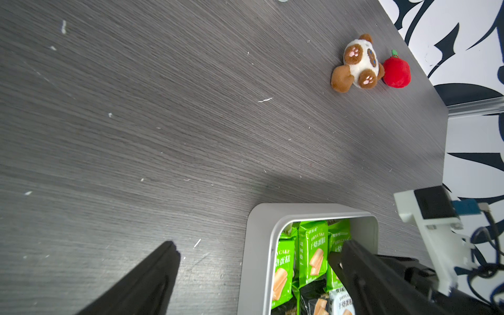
[INFO] forward end effector travel left to the red plush apple: 0.326 m
[INFO] gripper advance needed to reach the brown-and-white plush toy: 0.253 m
[INFO] forward distance from the fingertips along the tool axis to the storage box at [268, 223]: 0.067 m
[INFO] lateral move to align with the brown-and-white plush toy: Right by 0.176 m
[INFO] the storage box left/right of gripper: Right
[INFO] alignment offset from the gripper axis to the red plush apple: Right by 0.295 m, then up by 0.060 m
